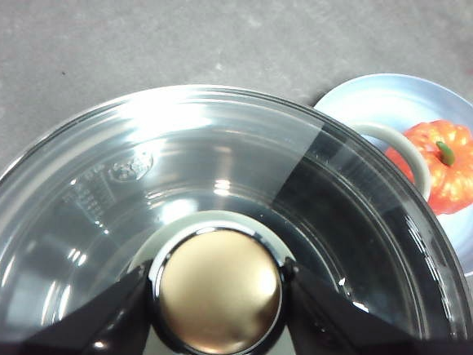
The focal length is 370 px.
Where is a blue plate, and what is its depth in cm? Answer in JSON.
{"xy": [397, 101], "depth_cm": 37.3}
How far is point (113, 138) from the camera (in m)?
0.20
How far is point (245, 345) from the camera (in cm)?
10.3
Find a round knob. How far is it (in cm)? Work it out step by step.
Pixel: (220, 285)
Edges: (159, 292), (280, 292)
Size in pixels = 280 - 159 = 121 px
Actual size: about 3.5 cm
Distance = focal length * actual size / size in pixels = 370 * 3.5 / 121 = 10.7 cm
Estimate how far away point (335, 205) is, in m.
0.21
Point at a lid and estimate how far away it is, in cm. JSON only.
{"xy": [156, 157], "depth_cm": 21.4}
